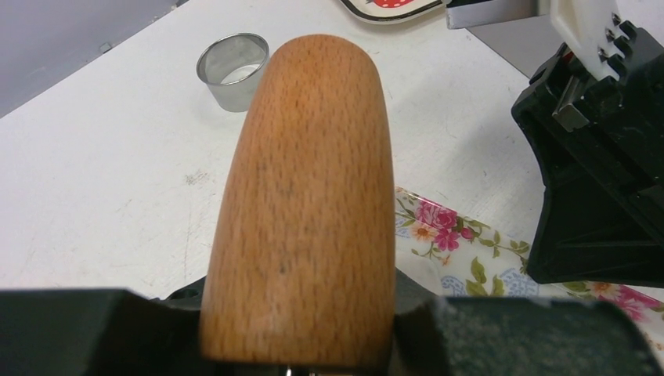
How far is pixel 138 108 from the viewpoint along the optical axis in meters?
0.352

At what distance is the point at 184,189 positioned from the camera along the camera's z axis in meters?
0.288

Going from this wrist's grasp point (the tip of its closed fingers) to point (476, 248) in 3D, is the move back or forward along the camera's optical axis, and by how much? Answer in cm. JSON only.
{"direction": "forward", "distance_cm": 7.0}

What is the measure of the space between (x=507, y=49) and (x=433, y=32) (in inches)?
2.76

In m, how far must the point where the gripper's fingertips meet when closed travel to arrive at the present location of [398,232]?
0.101

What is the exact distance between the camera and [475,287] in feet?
0.680

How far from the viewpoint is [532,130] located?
13.5cm

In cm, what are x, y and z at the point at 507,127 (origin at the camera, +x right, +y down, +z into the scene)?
(13.8, -5.1, 26.2)

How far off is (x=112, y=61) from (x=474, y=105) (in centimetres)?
41.0

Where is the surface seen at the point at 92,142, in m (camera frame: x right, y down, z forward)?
(-0.241, -0.051, 0.339)

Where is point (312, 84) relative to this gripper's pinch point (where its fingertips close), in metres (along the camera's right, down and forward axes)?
(0.001, -0.042, -0.072)

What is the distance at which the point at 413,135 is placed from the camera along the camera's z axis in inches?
10.80

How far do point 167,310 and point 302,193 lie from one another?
29 millimetres

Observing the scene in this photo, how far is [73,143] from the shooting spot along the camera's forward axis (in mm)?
342

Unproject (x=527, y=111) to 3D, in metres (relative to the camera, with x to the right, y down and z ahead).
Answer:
(0.077, -0.031, 0.131)

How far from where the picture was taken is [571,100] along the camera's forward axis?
11.1 cm

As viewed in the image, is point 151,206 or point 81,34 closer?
point 151,206

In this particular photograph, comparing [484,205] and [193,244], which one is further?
[193,244]

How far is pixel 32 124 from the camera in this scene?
369mm

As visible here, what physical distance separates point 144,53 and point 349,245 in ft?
1.451

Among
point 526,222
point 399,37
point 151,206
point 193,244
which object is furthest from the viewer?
point 399,37

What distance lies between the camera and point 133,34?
0.431 meters

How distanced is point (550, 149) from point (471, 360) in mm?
138

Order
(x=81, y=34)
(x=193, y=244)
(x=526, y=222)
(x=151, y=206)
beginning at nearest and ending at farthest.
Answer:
(x=526, y=222)
(x=193, y=244)
(x=151, y=206)
(x=81, y=34)

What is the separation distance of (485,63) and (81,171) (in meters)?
0.388

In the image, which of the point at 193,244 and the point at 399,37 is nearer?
the point at 193,244

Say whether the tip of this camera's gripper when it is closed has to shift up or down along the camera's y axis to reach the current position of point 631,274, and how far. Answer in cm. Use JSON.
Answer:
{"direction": "down", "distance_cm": 2.1}
